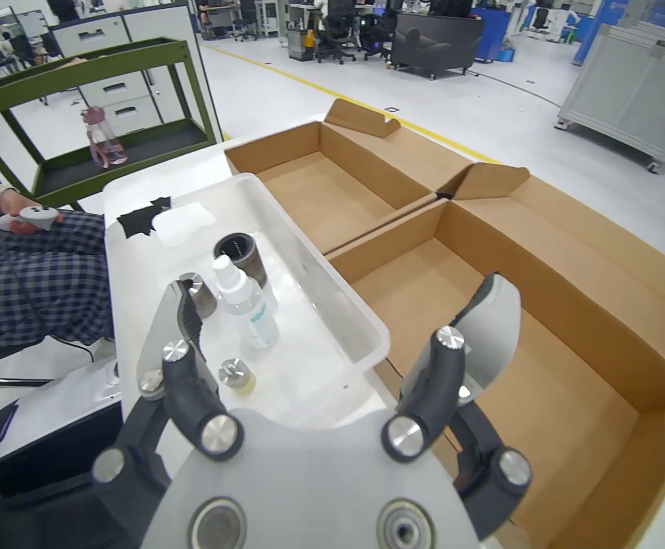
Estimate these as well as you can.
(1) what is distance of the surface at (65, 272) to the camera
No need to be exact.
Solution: It's roughly 19in from the lens.
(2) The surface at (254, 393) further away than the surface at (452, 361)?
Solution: Yes.
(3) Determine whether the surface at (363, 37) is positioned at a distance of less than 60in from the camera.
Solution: No.
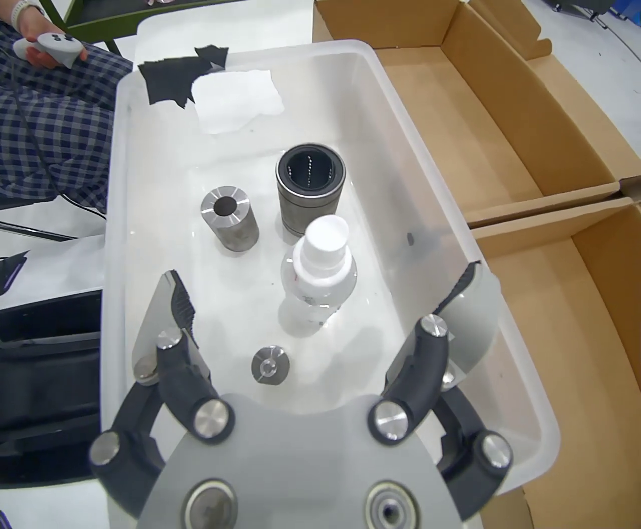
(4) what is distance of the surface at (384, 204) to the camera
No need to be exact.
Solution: It's roughly 8in from the lens.
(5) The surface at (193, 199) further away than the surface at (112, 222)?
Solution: Yes.
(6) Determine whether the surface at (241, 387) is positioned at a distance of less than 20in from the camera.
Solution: Yes.
